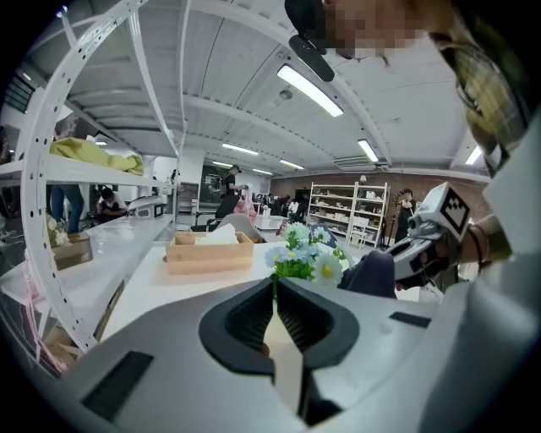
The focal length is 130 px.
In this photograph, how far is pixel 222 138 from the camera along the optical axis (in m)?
3.88

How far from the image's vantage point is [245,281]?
300mm

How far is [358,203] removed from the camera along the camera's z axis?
3994mm

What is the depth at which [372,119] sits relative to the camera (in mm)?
1796

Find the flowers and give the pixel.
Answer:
[301,254]

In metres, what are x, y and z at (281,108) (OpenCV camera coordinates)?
(0.162, -2.274, 2.215)

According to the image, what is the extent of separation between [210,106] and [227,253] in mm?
3137

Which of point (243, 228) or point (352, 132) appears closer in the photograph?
point (243, 228)

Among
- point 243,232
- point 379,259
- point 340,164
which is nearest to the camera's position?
point 379,259

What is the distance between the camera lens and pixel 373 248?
336.8 centimetres

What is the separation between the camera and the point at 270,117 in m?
2.56

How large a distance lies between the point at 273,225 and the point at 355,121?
3.48m

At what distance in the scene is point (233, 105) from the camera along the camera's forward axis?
2191 millimetres

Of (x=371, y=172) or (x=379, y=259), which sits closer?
(x=379, y=259)

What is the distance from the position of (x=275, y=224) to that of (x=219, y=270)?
3.73 m

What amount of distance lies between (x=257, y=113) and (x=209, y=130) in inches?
74.53

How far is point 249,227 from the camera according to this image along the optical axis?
1.21m

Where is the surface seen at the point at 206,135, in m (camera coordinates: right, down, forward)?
(-2.295, -2.781, 3.669)
